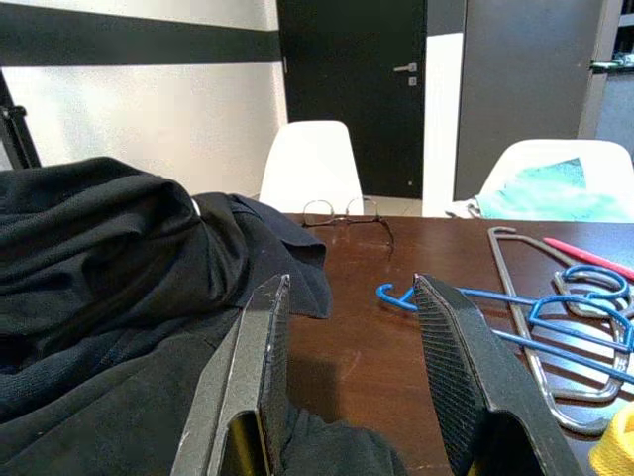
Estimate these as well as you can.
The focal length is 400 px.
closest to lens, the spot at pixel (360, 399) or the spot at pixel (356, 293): spot at pixel (360, 399)
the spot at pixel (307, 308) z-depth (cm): 26
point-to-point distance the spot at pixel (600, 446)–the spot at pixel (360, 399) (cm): 16
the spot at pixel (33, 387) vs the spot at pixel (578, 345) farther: spot at pixel (578, 345)
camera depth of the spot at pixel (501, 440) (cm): 7
